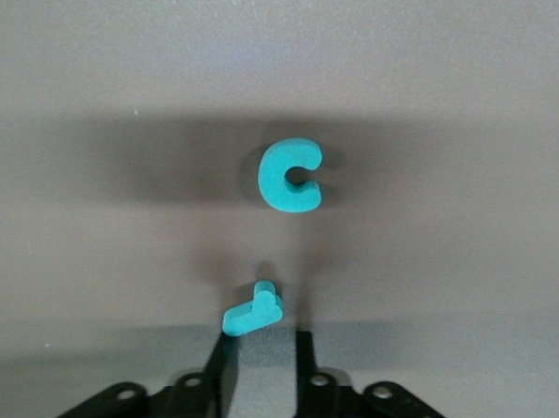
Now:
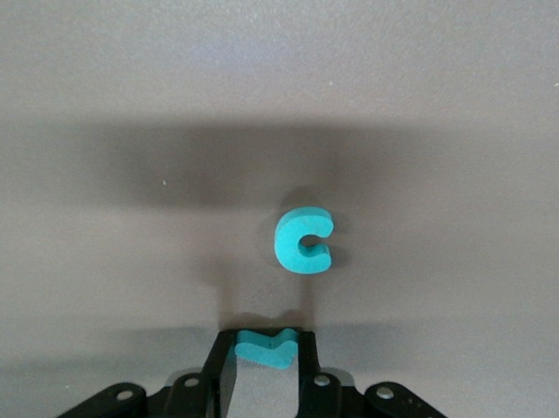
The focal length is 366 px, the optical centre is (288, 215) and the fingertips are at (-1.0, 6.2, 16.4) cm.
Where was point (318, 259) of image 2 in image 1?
[306, 195]
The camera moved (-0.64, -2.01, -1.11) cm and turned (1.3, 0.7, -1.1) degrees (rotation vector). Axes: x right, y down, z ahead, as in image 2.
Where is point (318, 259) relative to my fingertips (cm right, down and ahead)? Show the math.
In image 1: (306, 195)
Lens distortion: small
Corrected for the turn = (306, 195) rotated by (-1.3, -0.7, 1.1) degrees = (302, 204)
Shift in y = 204 - 259 = -55 px
Pixels from centre = 204 - 215 = -11 px
Depth = (focal length * move down - pixels from centre * move ahead) / shift = (366 * (-2.01) - (-11) * (-1.11)) / (-55) = (-735.66 - 12.21) / (-55) = -747.87 / (-55) = 13.6 cm
Right of the camera = (x - centre x) * depth / focal length = (318 - 288) * 13.6 / 366 = 1.1 cm
Down from the camera = (y - centre y) * depth / focal length = (259 - 215) * 13.6 / 366 = 1.6 cm
Offset = (right, down, depth) - fingertips = (1.1, 1.6, 13.6) - (-1.0, 6.2, 16.4) = (2.1, -4.6, -2.8) cm
Between the fingers? no
